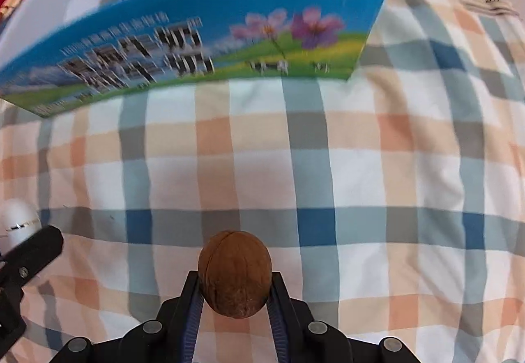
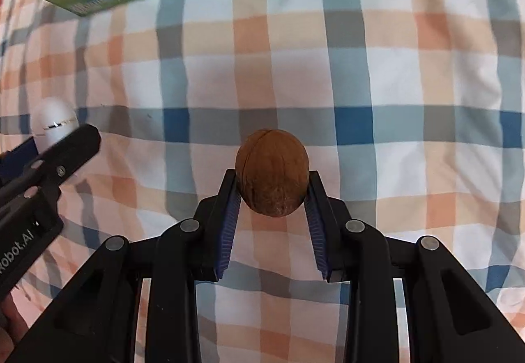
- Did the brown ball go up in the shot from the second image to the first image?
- no
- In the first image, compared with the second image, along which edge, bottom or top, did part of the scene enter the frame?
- top
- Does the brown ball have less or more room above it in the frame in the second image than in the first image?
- less
